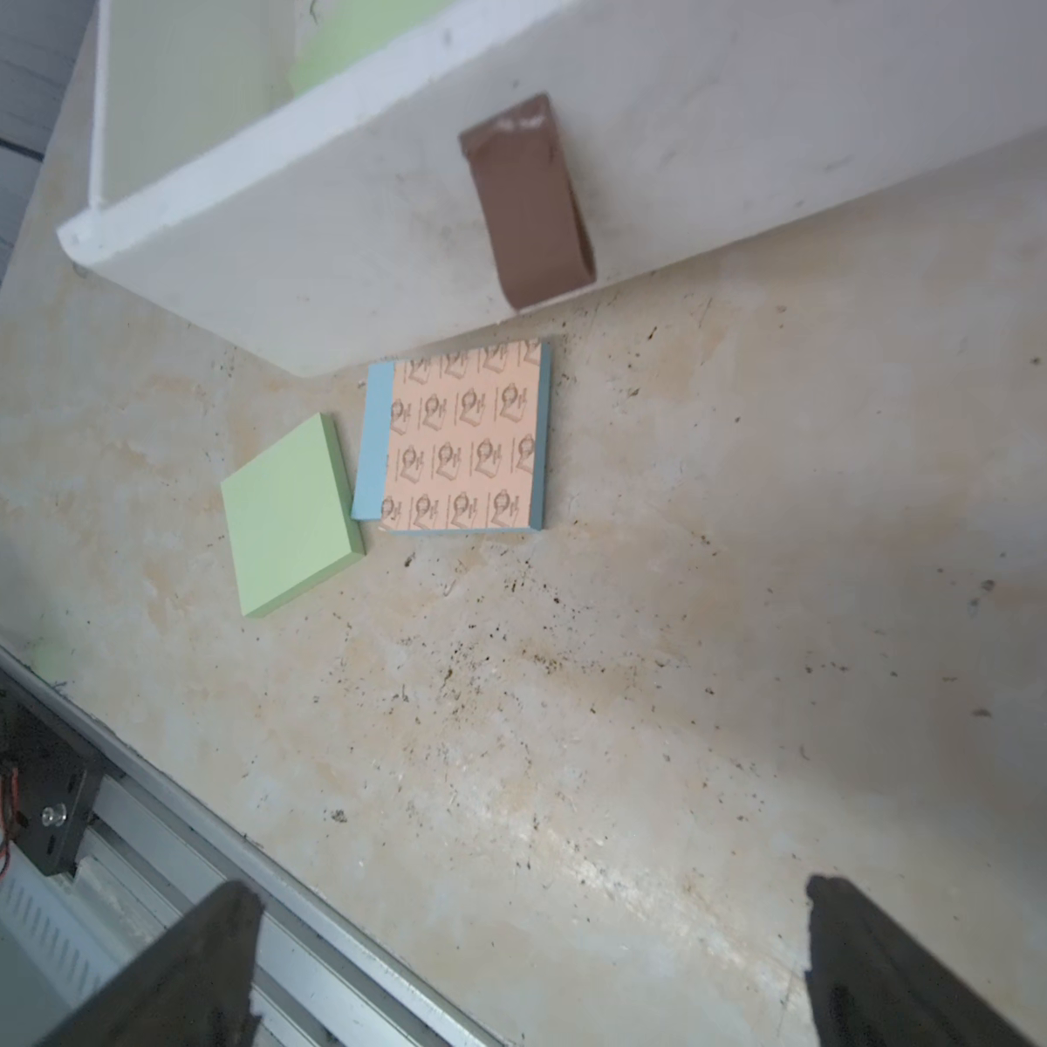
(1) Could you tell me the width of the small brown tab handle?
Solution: about 2 centimetres
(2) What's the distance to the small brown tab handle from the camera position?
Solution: about 12 centimetres
